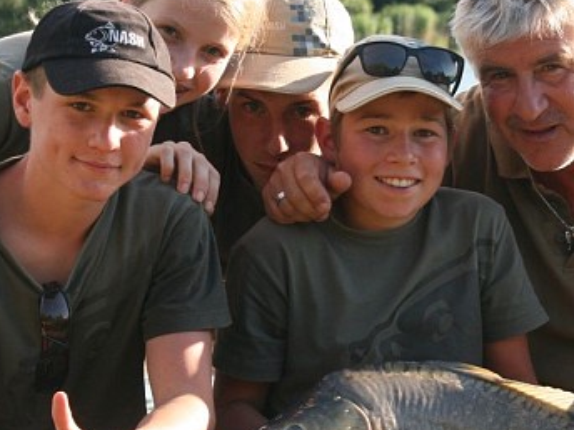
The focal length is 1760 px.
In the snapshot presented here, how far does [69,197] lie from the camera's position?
4.18m

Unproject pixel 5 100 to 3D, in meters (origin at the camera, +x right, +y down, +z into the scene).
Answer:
(-0.76, -0.31, 4.84)

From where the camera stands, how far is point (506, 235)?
179 inches

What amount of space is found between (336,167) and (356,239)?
198mm

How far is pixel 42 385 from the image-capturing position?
14.1 feet

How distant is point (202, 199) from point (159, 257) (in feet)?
0.71

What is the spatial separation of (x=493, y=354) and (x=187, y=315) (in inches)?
33.4

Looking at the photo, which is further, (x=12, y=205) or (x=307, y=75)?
(x=307, y=75)

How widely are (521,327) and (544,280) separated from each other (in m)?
0.47

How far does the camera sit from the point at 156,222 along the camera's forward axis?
4314mm

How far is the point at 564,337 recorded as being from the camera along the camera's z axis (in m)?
4.89

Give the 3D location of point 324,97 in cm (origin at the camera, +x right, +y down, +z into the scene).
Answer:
(11, -34, 505)

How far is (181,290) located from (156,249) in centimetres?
14

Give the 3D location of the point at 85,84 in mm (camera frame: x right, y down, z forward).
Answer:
(-459, -299, 4058)

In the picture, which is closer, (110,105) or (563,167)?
(110,105)

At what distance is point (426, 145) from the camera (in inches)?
174

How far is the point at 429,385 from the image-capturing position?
4.11 meters

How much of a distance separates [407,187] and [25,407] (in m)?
1.08

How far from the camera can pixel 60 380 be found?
170 inches

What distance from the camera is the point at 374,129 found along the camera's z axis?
443cm
